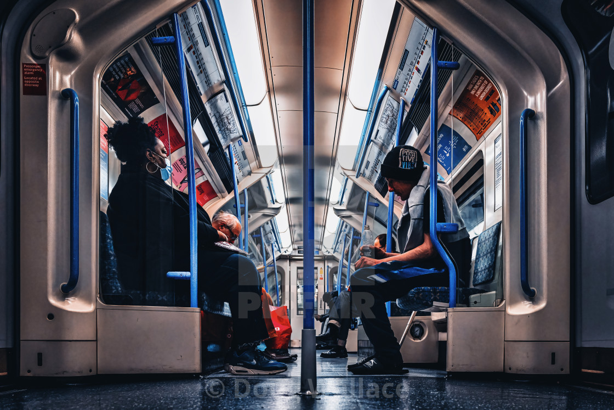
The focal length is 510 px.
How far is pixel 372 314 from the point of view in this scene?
2.88 meters

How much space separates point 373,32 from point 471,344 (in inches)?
92.0

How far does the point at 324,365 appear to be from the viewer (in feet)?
12.2

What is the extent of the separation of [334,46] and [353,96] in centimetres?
93

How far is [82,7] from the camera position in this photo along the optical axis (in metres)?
2.47

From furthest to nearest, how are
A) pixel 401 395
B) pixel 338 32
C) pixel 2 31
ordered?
pixel 338 32, pixel 2 31, pixel 401 395

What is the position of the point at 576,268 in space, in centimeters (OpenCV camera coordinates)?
(138, 32, 261)

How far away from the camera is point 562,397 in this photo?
198 centimetres

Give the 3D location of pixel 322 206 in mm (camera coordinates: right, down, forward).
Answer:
(278, 20, 9391)

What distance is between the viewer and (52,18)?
245cm

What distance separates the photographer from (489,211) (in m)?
3.47

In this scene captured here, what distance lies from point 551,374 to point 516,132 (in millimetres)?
1266

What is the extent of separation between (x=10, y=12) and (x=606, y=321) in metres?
3.12

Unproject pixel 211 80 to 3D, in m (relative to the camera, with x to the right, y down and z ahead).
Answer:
(-0.81, -1.06, 4.34)

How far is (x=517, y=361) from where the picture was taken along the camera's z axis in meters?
2.61

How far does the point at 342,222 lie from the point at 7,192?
791 centimetres

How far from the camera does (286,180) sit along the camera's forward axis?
7.56m

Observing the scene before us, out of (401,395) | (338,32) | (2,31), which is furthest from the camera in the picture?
(338,32)

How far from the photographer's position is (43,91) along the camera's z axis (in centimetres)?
246

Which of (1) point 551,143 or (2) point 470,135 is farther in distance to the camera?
(2) point 470,135

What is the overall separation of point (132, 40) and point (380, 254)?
1.96 metres

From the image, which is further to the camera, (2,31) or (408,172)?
(408,172)

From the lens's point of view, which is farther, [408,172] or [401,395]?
[408,172]
